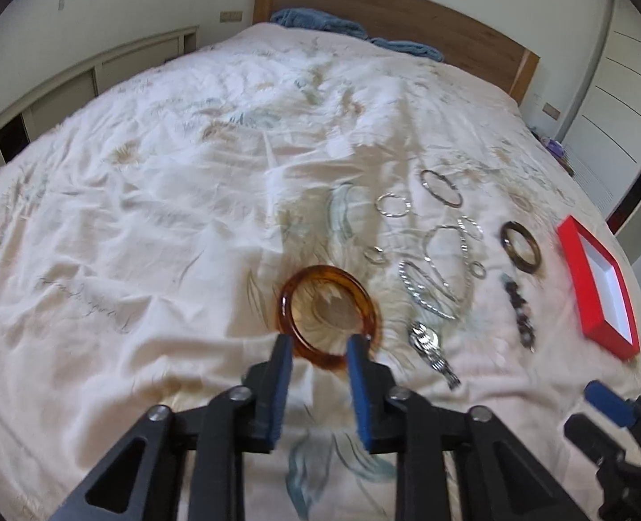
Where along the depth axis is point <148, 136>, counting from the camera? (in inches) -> 12.2 in
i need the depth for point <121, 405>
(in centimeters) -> 10.8 cm
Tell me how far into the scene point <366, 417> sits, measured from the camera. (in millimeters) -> 72 mm
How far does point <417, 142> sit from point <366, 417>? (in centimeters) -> 43.7 cm
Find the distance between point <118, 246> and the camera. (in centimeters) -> 18.7 cm
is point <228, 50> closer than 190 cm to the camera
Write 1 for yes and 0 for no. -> 1
